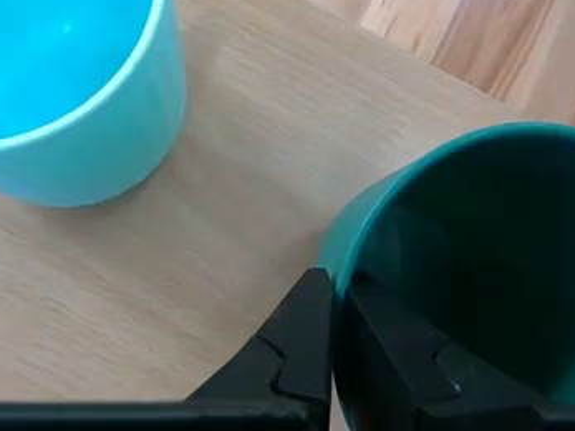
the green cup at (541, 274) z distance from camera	14.5cm
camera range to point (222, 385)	6.3cm
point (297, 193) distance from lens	21.5cm
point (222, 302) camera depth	20.7cm
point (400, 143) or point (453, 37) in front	Point (400, 143)
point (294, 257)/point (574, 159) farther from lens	Point (294, 257)
